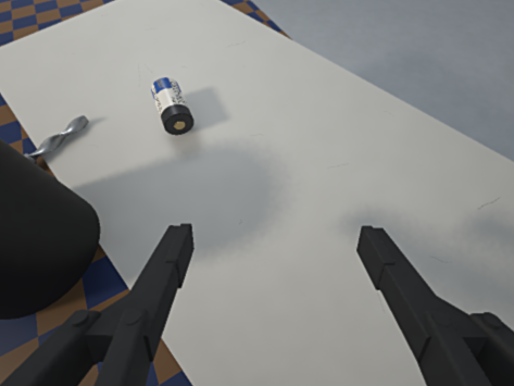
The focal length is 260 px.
**Question:** Figure out whether the battery at x=172, y=107 lies left or right of the hand.
**Answer:** left

**Question:** Work out how far left or right the surface at x=0, y=48 is from the claw.
**Answer:** left 12.4 inches

**Question:** the mug at x=1, y=232 relative to the jaws, all three axes please
**Answer:** left 4.9 inches, then up 0.2 inches, then back 0.0 inches

**Question:** How far above or below the gripper's pointing line is the battery at x=172, y=107 in the wrist camera image?
**Answer:** up 1.5 inches

**Question:** What about the surface at x=149, y=199, within 10 inches of the jaw tips? True or false?
**Answer:** true

**Question:** How far forward along the approach axis does the battery at x=172, y=107 sit relative to the gripper's fingertips?
**Answer:** 4.9 inches

**Question:** How far ahead, along the approach direction, is the surface at x=140, y=140 from the gripper fingers?
**Answer:** 5.0 inches

**Question:** Compared with the jaws, is the surface at x=140, y=140 on the left or the right?
**Answer:** left

